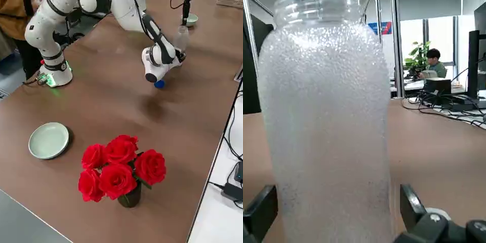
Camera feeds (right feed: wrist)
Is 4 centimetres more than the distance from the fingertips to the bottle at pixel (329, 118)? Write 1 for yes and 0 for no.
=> 0
